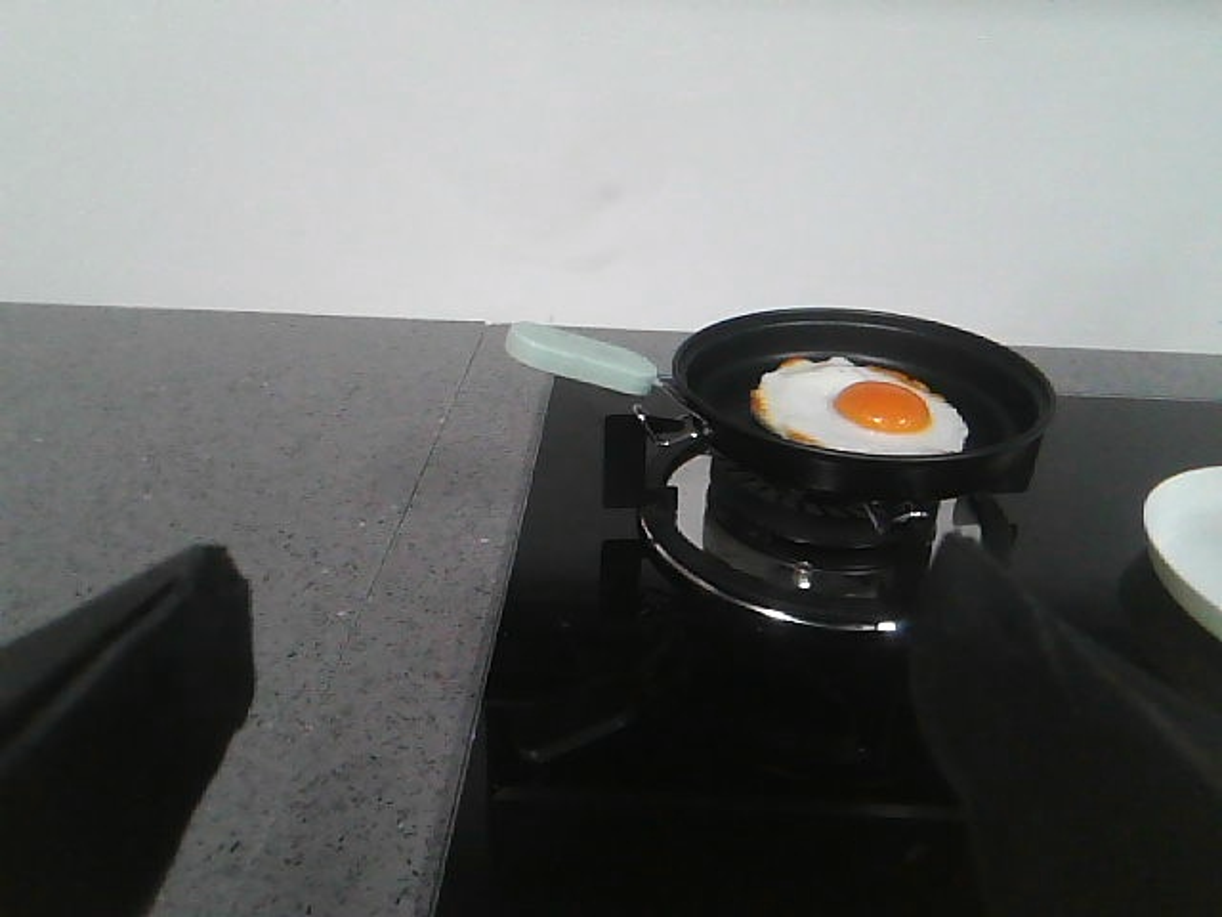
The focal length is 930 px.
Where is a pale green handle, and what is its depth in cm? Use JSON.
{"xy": [573, 356], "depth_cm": 37.2}
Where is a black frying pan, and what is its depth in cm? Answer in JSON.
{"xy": [863, 400], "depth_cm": 42.5}
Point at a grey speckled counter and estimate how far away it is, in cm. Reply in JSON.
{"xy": [230, 495], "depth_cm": 48.8}
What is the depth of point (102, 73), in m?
0.65
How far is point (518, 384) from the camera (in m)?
0.62
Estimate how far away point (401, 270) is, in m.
0.71
